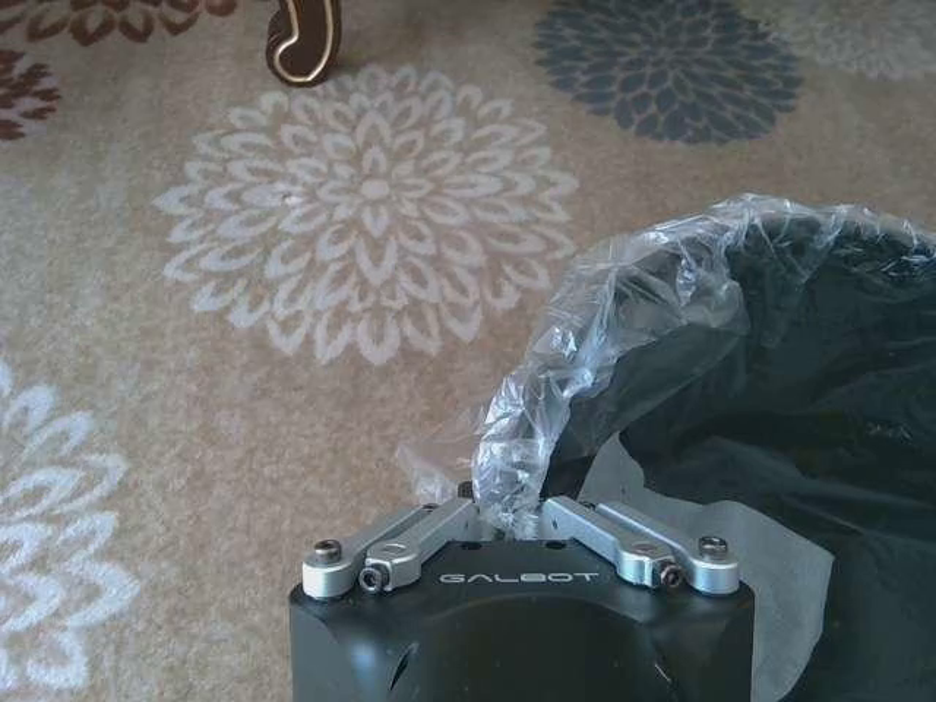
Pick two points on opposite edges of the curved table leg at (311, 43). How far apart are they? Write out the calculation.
Real size ≈ 8.2 cm
Edges: (268, 43), (338, 43)
Size in the image = 338 - 268 = 70 px
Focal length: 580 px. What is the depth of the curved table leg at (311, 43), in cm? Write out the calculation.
Distance from the camera = focal length * real size / size in the image = 580 * 8.2 / 70 = 67.9 cm
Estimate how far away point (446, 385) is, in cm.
51.9
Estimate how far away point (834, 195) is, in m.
0.678
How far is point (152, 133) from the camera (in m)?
0.656
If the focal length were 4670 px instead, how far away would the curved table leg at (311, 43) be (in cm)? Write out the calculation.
Distance from the camera = focal length * real size / size in the image = 4670 * 8.2 / 70 = 547.1 cm
